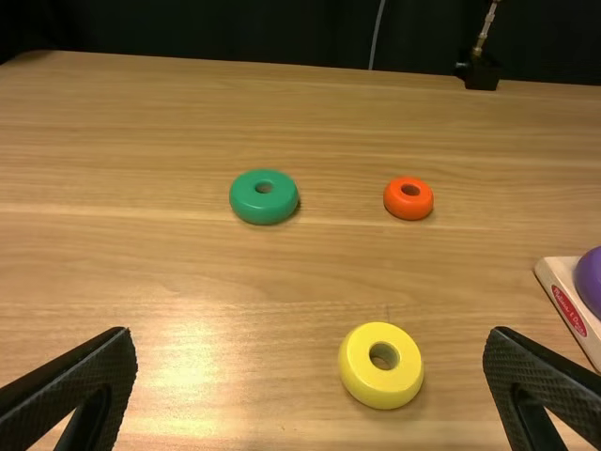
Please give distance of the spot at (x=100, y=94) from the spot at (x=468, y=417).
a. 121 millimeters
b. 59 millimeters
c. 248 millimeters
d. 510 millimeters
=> d
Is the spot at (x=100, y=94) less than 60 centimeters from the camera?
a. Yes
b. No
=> a
